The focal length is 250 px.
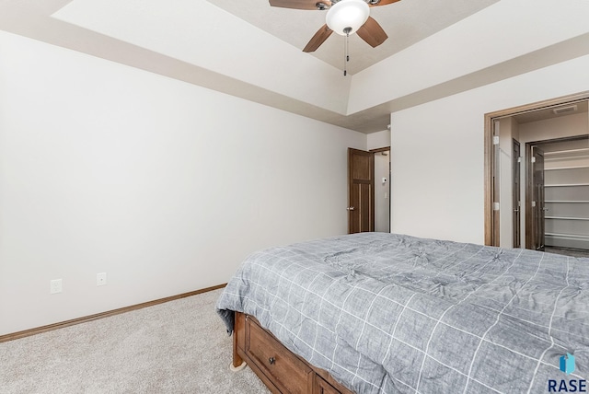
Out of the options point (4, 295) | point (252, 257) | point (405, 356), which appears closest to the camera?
point (405, 356)

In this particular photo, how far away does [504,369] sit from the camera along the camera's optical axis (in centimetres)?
62

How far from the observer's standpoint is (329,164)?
4.41 m

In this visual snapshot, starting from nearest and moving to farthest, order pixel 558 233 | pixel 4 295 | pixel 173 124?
pixel 4 295
pixel 173 124
pixel 558 233

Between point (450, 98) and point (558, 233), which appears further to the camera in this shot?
point (558, 233)

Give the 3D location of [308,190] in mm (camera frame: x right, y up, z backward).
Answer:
(234, 113, -4117)

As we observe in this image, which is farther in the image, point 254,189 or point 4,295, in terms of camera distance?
point 254,189

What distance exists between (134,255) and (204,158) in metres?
1.29

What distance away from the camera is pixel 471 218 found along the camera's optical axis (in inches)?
122

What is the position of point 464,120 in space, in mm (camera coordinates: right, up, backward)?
(2140, 969, -3160)

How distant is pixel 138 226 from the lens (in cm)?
261

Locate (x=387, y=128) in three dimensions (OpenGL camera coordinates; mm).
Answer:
(1742, 1279, -4676)

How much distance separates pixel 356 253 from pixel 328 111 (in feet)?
8.89

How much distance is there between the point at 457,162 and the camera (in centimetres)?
323

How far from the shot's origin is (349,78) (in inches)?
143

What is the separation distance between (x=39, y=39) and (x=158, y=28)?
99 centimetres

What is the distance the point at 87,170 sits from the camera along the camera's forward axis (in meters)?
2.35

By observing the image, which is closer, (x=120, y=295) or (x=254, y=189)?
(x=120, y=295)

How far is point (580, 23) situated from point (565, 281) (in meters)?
2.22

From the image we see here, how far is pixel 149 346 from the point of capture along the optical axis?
1.88m

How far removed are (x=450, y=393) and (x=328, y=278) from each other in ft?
1.86

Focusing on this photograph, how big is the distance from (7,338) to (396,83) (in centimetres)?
458

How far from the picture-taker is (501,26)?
2.31 meters
